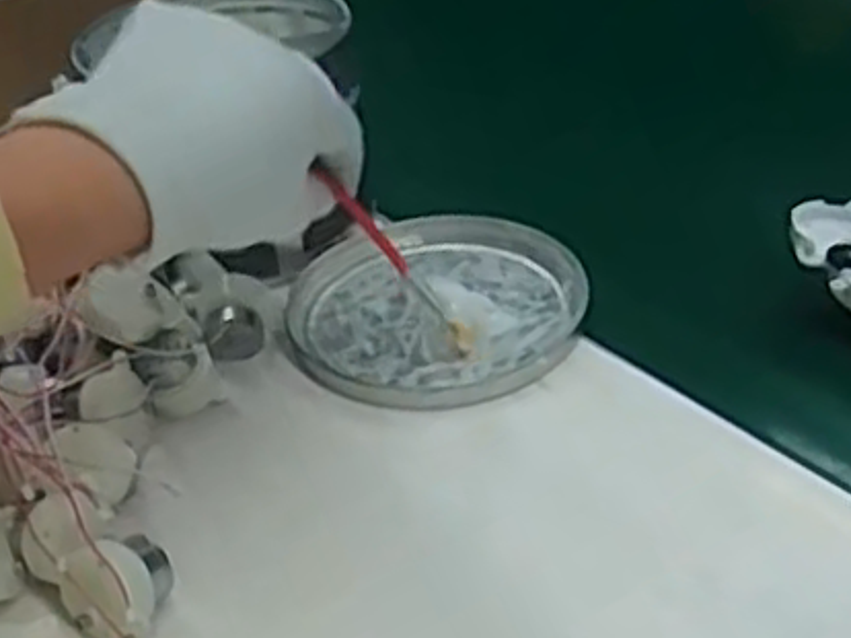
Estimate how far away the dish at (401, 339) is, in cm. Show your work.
Edge pixels: (283, 308), (587, 308)
True size ≈ 13.6 cm
Size in pixels = 587 − 283 = 304 px
Focal length ≈ 1210 px
Depth = focal length × true size ÷ size in pixels = 1210 × 13.6 ÷ 304 = 54.1 cm
